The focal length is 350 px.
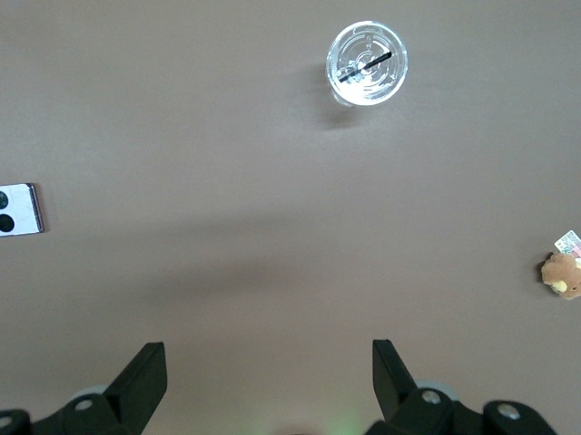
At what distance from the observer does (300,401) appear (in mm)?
658

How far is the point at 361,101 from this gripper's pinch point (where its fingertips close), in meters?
0.356

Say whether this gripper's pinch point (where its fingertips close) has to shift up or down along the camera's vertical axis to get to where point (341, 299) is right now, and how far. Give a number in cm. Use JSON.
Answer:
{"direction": "down", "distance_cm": 8.3}

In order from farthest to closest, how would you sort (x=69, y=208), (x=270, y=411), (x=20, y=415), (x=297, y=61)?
(x=270, y=411), (x=69, y=208), (x=297, y=61), (x=20, y=415)

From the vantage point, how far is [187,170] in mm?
589

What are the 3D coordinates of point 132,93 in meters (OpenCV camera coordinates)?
(-0.261, -0.205, 0.570)

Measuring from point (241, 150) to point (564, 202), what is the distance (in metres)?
0.545

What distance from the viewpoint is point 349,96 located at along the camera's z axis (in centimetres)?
43.6

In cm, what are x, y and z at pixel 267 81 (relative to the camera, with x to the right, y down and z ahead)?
(-4.1, -22.1, 56.1)

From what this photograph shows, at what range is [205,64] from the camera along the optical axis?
559mm

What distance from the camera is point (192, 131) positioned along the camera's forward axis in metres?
0.578

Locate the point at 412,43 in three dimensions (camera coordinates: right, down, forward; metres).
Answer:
(0.188, -0.275, 0.546)

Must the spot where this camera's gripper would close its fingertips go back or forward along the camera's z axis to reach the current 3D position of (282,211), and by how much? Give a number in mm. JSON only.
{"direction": "forward", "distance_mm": 433}

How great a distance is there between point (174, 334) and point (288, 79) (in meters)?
0.491

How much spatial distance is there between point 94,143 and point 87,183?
7.0 centimetres

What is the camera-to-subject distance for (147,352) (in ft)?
0.449

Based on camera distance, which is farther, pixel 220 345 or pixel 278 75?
pixel 220 345

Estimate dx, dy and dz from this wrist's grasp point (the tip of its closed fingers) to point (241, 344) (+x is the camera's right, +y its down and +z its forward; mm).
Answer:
(-82, 171, 477)

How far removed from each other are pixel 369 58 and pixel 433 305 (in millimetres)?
429

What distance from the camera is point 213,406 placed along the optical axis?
66.4cm

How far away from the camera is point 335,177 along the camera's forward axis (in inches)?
23.03

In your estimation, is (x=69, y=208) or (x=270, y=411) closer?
(x=69, y=208)

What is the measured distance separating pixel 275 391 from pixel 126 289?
0.333m

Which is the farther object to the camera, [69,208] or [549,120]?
[69,208]

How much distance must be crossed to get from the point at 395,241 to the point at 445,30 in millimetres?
344

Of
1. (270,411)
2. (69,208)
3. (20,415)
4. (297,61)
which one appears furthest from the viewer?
(270,411)

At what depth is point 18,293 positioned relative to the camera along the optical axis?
2.084ft
